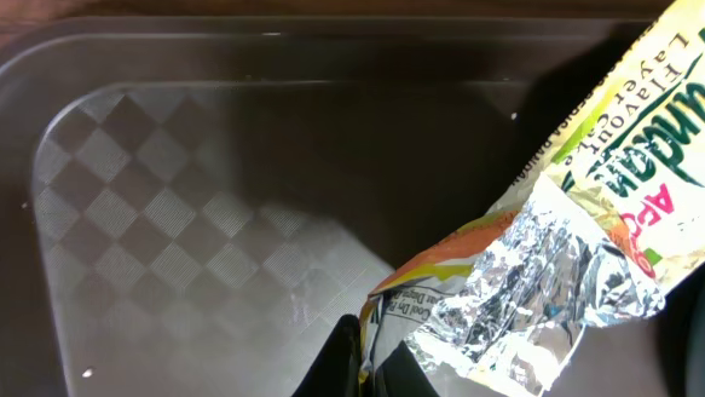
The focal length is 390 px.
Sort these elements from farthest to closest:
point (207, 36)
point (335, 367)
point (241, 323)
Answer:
point (241, 323), point (207, 36), point (335, 367)

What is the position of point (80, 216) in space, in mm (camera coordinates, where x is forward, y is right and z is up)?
(121, -84, -5)

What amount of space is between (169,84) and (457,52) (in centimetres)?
8.4

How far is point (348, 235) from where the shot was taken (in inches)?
4.94

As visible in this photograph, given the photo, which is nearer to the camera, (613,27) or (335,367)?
(335,367)

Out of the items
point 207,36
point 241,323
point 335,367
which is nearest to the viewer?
point 335,367

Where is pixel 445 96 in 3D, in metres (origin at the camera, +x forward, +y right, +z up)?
(0.118, 0.028, 0.031)

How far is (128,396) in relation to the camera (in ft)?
0.44

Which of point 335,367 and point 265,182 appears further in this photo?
point 265,182

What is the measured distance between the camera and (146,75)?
4.46 inches

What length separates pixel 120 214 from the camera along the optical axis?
0.12 meters

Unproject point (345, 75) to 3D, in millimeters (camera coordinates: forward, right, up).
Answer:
(115, -2, 36)

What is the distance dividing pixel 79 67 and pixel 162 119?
0.084 ft

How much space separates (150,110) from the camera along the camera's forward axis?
4.56 inches

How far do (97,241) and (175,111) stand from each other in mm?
48

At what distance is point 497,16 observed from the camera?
113mm

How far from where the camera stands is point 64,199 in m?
0.12

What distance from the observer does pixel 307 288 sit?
12.9cm

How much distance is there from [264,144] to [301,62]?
0.087ft

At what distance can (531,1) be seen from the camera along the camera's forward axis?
0.11m

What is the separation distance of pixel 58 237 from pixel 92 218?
1.3 centimetres

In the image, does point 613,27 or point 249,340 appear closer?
point 613,27
